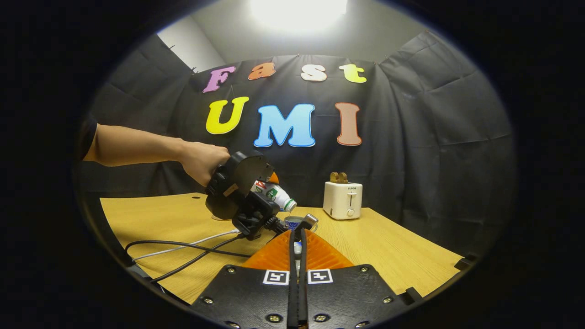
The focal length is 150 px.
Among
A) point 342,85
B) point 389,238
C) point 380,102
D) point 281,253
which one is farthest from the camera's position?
point 342,85

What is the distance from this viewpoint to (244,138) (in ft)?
2.75

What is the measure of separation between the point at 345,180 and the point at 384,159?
12.99 inches

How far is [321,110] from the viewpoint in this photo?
812 mm

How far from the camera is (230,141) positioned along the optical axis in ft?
2.76

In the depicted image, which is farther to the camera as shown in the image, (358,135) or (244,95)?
(244,95)

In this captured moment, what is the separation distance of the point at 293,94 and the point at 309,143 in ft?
1.34

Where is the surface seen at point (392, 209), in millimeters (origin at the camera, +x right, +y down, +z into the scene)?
(546, 259, 635)

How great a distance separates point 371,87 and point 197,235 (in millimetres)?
1294

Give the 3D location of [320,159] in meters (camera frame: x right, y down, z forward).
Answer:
(0.148, -0.055, 0.799)

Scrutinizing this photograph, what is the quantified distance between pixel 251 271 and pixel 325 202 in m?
0.67

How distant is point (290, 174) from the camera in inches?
32.11

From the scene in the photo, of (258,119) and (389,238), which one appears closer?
(389,238)

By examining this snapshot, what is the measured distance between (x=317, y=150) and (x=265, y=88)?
0.64 metres

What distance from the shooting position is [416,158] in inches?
22.00

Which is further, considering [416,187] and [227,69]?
[227,69]

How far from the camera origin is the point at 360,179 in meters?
0.77

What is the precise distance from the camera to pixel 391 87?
2.206 ft

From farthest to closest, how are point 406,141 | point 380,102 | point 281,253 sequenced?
point 380,102 → point 406,141 → point 281,253

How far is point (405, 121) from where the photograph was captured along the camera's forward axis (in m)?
0.62

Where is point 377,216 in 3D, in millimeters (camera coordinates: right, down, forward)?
(368, 241, 523)

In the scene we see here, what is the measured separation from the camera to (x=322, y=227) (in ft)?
1.51

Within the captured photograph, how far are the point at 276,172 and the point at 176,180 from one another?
0.72 metres
